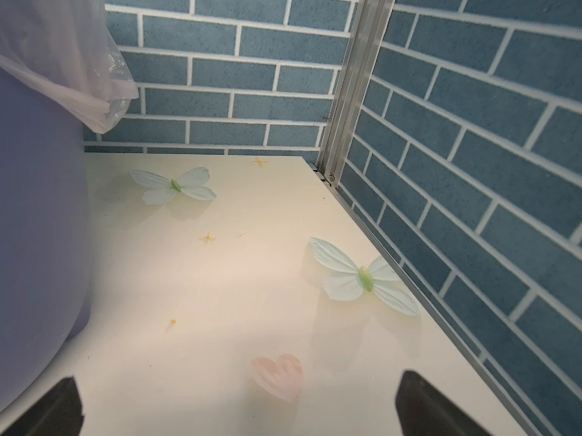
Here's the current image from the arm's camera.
Q: Give me the depth of point (264, 199). (Unit: metres) Answer in JSON.
A: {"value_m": 0.412}
Q: Give me the depth of point (267, 277). (Unit: metres) Answer in JSON.
A: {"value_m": 0.308}
Q: Give me the depth of point (173, 18). (Unit: metres) Answer in JSON.
A: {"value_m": 0.369}
Q: Give me the depth of point (276, 193). (Unit: metres) Answer in JSON.
A: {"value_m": 0.430}
Q: Give me the depth of point (399, 157). (Unit: metres) Answer in JSON.
A: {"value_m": 0.449}
Q: Give me the depth of point (3, 310). (Unit: metres) Answer in JSON.
A: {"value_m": 0.123}
Q: what's the real distance point (264, 199) to point (267, 277)
(Unit: metres) Answer in JSON.
A: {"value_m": 0.129}
